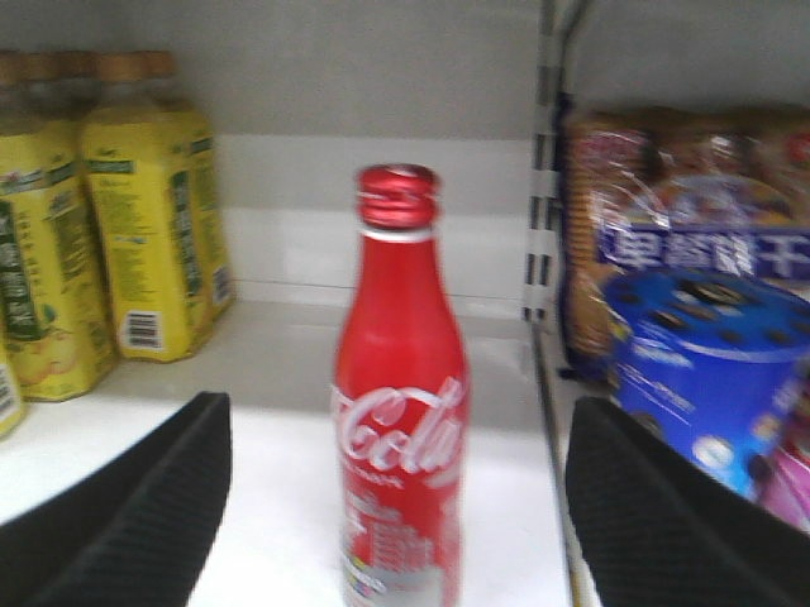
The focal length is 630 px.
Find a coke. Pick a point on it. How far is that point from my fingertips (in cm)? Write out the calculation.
Where the fingertips would meet: pixel (405, 437), depth ≈ 12.0 cm
Coke: pixel (398, 419), depth ≈ 22.1 cm
Forward = object depth - fingertip depth = 22.1 - 12.0 = 10.1 cm
Right of the fingertips ≈ -0.2 cm
Down from the fingertips ≈ 1.9 cm
Total distance = √(forward² + right² + down²) = √(10.1² + (-0.2)² + 1.9²) = 10.3 cm
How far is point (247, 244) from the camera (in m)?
0.56
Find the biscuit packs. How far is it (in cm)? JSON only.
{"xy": [709, 252], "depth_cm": 40.9}
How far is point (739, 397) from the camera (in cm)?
27.4
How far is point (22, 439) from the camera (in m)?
0.38
